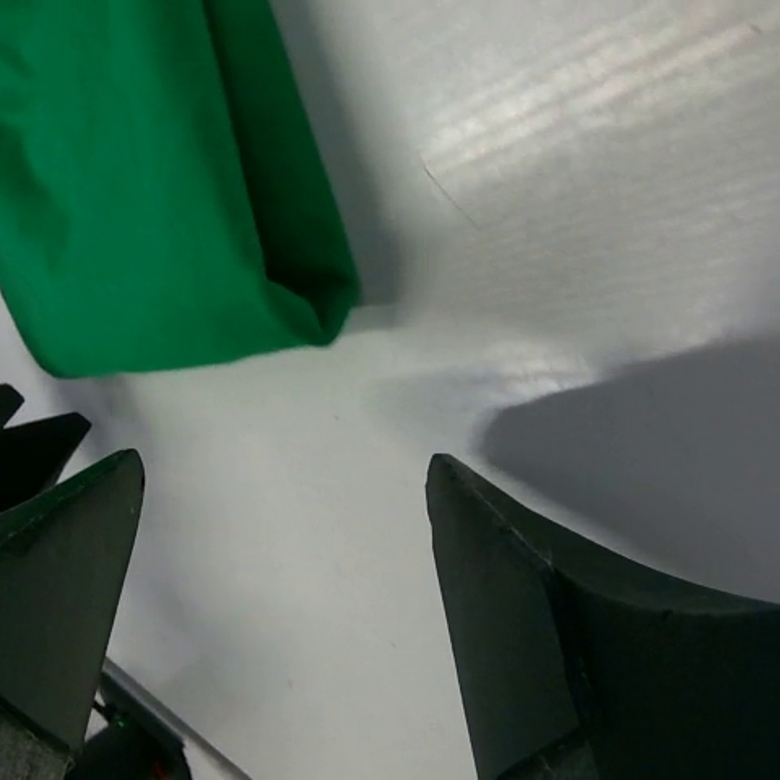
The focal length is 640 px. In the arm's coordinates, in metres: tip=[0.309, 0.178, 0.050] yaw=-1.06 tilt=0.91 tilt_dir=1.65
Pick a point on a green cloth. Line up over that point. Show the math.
Green cloth: at (212, 177)
Where the gripper would land: (396, 408)
Gap right in the image ~ -0.044 m
Gap up in the image ~ 0.056 m
Image right, in the arm's axes = (cos(yaw), sin(yaw)) = (cos(-1.06), sin(-1.06)) = (0.489, -0.872)
Image up, in the arm's axes = (-sin(yaw), cos(yaw)) = (0.872, 0.489)
Move = gap right * image right + gap up * image up = -0.044 * (0.489, -0.872) + 0.056 * (0.872, 0.489) = (0.027, 0.066) m
Goal = tip + move = (0.309, 0.178) + (0.027, 0.066) = (0.336, 0.244) m
Length of the move = sqrt(0.027**2 + 0.066**2) = 0.071 m
Lined up to begin with (within 0.02 m)? 0.071 >= 0.02, so no
